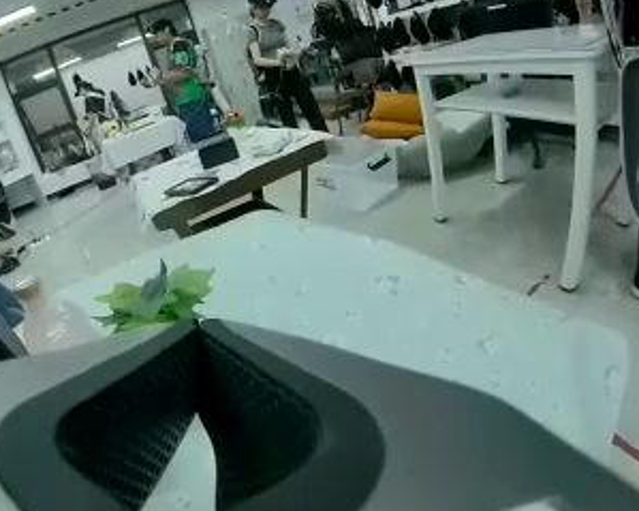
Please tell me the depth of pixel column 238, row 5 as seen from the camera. 3826 millimetres
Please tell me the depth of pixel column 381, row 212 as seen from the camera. 1843 millimetres
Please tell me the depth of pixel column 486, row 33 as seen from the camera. 1433 millimetres
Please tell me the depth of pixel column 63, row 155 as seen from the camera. 3439 millimetres
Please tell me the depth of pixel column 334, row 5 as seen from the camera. 4852 millimetres
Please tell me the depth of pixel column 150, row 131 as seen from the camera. 2253 millimetres
